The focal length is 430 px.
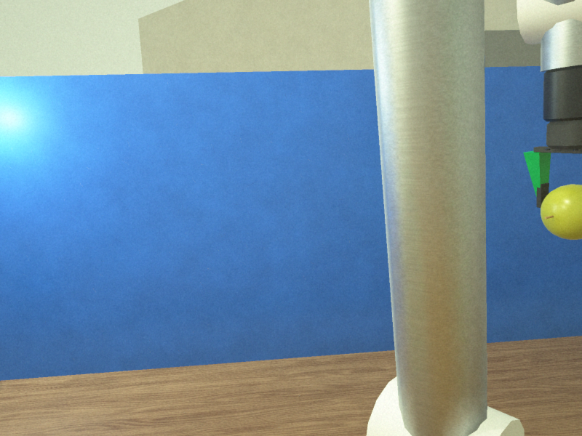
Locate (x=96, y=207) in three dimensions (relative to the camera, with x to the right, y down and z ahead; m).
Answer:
(-0.345, -0.019, 0.755)

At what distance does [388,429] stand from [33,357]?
29.07 inches

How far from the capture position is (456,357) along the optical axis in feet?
0.873

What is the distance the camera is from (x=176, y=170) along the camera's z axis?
0.757 metres

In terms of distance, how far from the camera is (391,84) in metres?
0.236

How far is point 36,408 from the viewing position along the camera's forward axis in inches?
23.00

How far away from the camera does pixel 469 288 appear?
256 mm

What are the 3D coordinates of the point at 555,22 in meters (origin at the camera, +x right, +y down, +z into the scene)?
(0.268, -0.198, 0.432)

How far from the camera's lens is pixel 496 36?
2364 mm

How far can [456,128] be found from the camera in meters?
0.229

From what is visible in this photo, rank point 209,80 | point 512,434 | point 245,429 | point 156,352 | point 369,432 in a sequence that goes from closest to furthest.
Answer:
point 512,434 → point 369,432 → point 245,429 → point 209,80 → point 156,352

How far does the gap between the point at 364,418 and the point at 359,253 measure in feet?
1.094

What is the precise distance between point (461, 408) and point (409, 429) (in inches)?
1.79

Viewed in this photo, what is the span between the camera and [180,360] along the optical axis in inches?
32.32

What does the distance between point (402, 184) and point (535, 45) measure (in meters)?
2.687

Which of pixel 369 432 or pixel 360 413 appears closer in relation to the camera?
pixel 369 432

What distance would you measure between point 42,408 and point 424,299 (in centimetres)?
57.4

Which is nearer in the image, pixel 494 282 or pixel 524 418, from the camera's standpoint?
pixel 524 418

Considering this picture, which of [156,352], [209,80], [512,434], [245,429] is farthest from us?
[156,352]

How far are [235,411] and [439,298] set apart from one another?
1.327 feet

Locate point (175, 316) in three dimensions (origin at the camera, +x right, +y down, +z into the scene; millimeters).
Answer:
(-218, 186, 804)

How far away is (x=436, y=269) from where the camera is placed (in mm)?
252
